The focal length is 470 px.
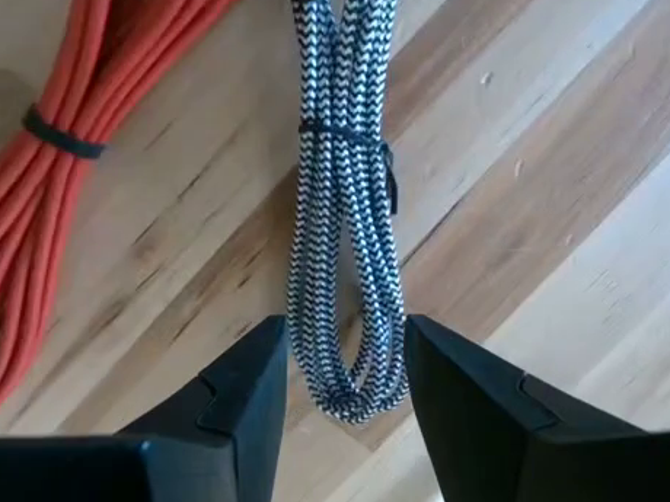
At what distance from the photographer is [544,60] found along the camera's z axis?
0.139 metres

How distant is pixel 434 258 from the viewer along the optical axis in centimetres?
14.8

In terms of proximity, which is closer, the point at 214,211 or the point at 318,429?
the point at 214,211

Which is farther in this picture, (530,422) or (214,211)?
(214,211)

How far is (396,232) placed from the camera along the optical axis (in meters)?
0.143

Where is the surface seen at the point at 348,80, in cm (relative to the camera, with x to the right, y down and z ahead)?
(0.3, -4.1, 11.4)

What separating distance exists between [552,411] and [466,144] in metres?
0.093

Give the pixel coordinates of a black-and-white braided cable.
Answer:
(341, 239)

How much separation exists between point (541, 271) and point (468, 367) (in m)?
0.095

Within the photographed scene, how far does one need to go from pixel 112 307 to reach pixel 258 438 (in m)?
0.076

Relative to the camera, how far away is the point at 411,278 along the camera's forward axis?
0.487 feet

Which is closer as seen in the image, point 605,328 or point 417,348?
point 417,348

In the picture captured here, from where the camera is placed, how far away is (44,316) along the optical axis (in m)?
0.119

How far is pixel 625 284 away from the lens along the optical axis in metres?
0.170

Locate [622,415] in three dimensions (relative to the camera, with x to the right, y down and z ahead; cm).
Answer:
(11.2, 6.4, 18.9)

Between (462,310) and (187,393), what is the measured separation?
0.109m

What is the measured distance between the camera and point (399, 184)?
0.138 metres

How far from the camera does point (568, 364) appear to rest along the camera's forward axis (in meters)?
0.174
